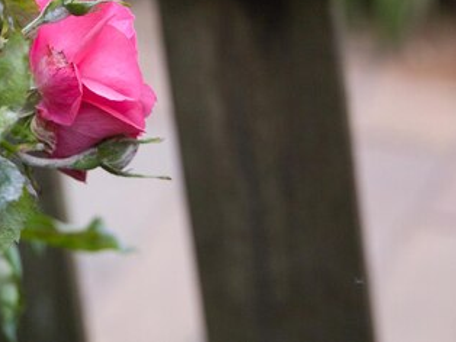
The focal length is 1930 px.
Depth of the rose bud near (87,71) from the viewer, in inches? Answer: 22.8
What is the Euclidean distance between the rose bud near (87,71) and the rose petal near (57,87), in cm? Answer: 1.1
